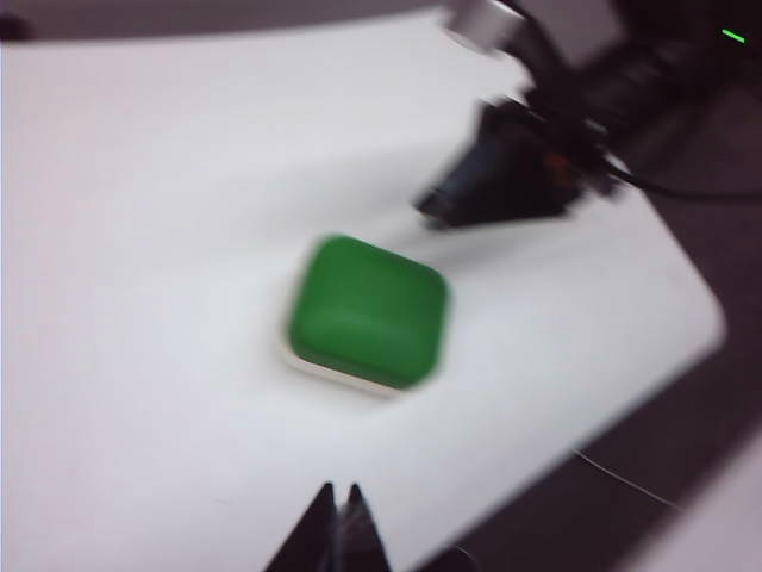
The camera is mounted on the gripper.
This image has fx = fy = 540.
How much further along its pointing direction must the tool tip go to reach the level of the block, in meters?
Still 0.224 m.
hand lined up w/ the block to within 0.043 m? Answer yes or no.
No.
